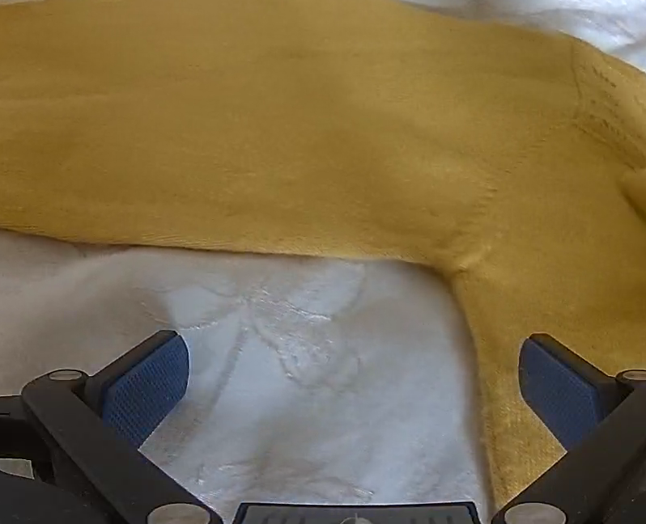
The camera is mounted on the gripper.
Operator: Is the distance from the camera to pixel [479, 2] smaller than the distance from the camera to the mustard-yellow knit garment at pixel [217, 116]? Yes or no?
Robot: No.
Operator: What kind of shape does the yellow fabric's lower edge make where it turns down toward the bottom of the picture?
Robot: A rounded corner, roughly a right angle
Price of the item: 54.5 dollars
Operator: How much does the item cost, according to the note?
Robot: 54.5 dollars
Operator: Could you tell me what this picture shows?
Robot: A mustard-yellow piece of fabric, apparently a garment, lies on a wrinkled whitish sheet, with the two blue-padded black fingers of a gripper in the foreground.
